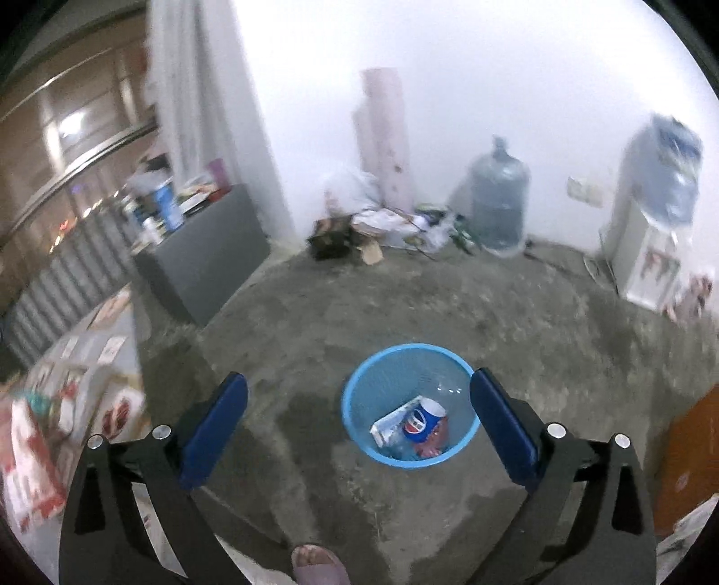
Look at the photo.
(1) Of the two, the point at [420, 278] and the point at [204, 462], which is closest to the camera? Reply in plain English.
Solution: The point at [204, 462] is nearer.
(2) What distance is there between the Pepsi bottle at pixel [420, 423] and the point at [394, 250] (cm)? A rough figure will do. Reply in plain English. (Use missing if it's out of view.)
Solution: Around 84cm.
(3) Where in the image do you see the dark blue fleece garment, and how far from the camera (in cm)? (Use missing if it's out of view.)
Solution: missing
